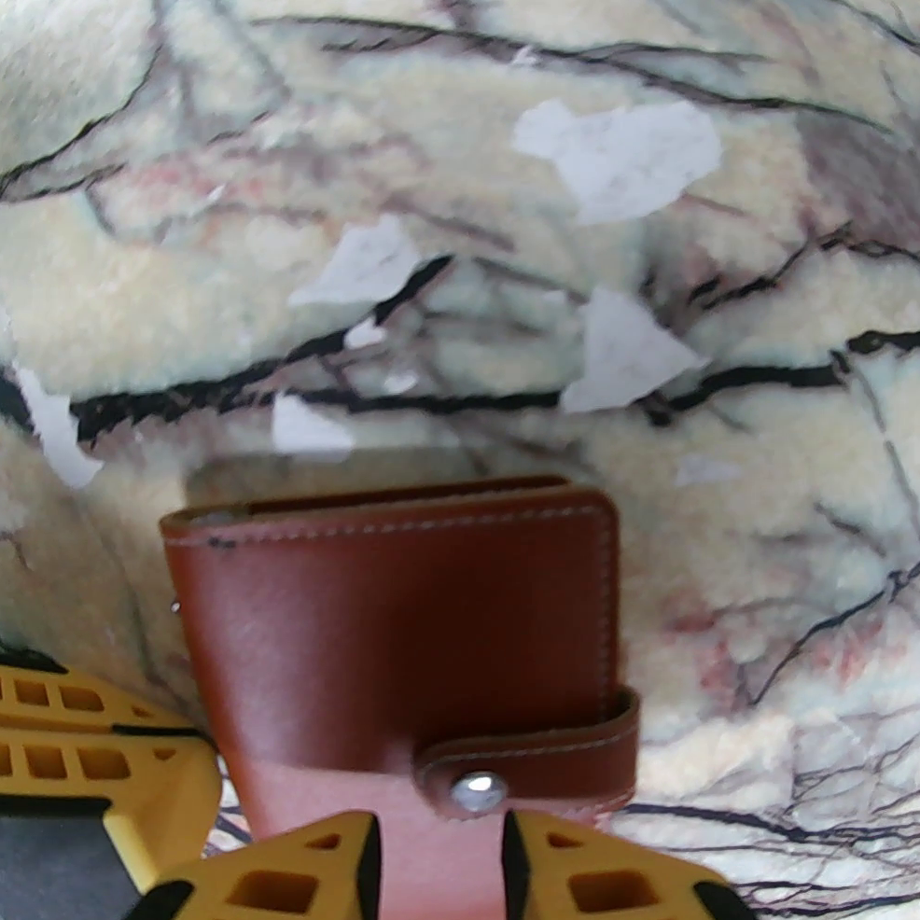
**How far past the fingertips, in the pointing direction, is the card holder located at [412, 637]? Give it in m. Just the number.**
0.018

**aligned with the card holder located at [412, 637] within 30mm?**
Yes.

